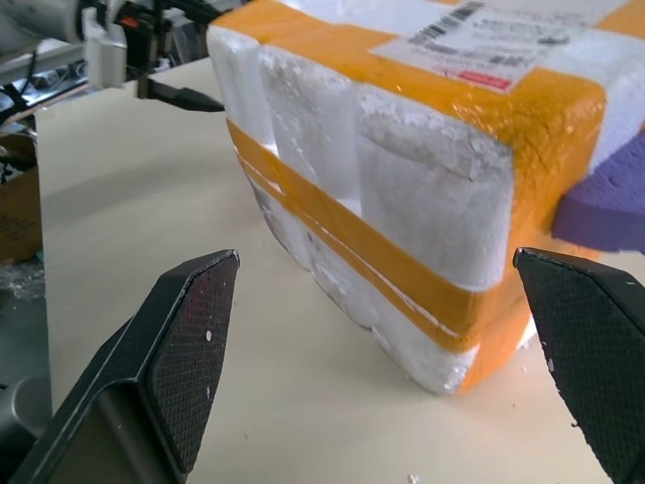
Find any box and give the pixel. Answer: column 403, row 121
